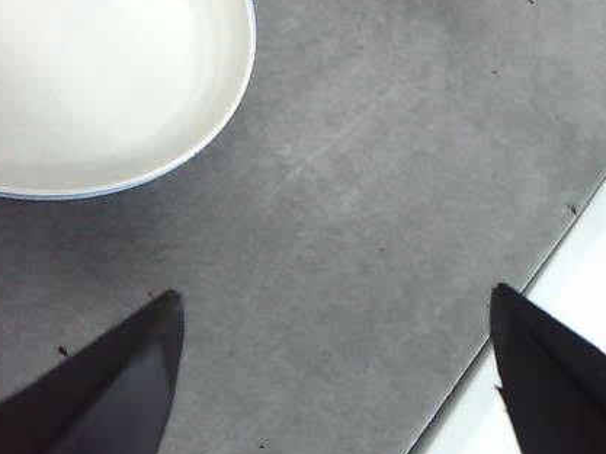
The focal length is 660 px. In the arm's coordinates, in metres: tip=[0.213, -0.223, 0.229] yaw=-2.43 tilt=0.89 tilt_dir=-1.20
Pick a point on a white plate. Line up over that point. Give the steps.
White plate: at (39, 2)
Where the gripper would land: (166, 407)
Error right in the picture ~ -0.083 m
Error up in the picture ~ 0.170 m
Picture right, in the arm's axes = (cos(yaw), sin(yaw)) = (cos(-2.43), sin(-2.43)) = (-0.757, -0.653)
Picture up, in the arm's axes = (-sin(yaw), cos(yaw)) = (0.653, -0.757)
Move = error right * picture right + error up * picture up = -0.083 * (-0.757, -0.653) + 0.170 * (0.653, -0.757) = (0.174, -0.074) m
Target = tip + move = (0.213, -0.223) + (0.174, -0.074) = (0.387, -0.297) m
Length of the move = sqrt(0.174**2 + (-0.074)**2) = 0.189 m
Lined up already (within 0.02 m)? 0.189 >= 0.02, so no
